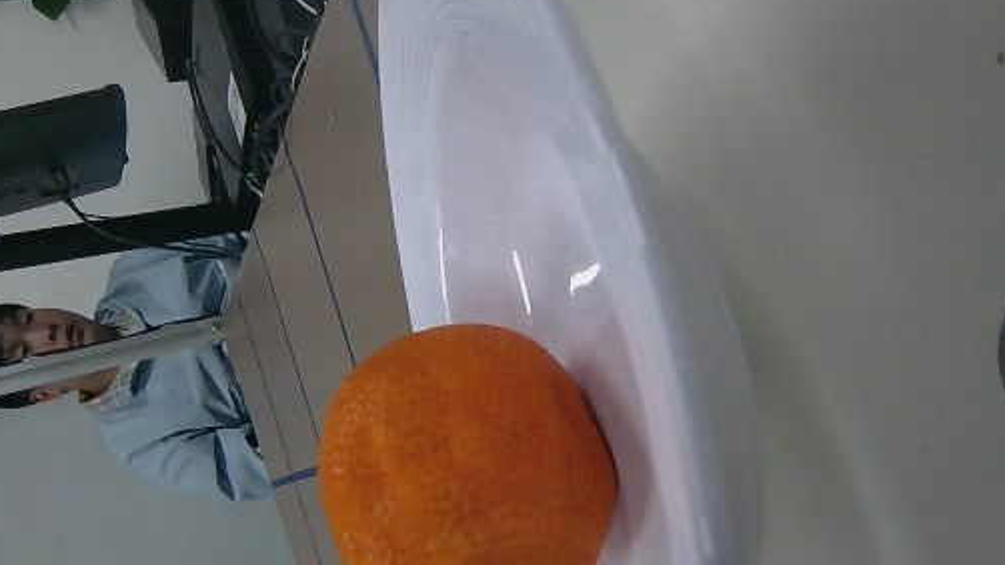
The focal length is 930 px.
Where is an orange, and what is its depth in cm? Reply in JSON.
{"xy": [465, 467], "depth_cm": 16.8}
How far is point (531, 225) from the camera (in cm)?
22.5
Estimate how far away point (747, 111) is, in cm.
21.8
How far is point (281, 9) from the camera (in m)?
0.73
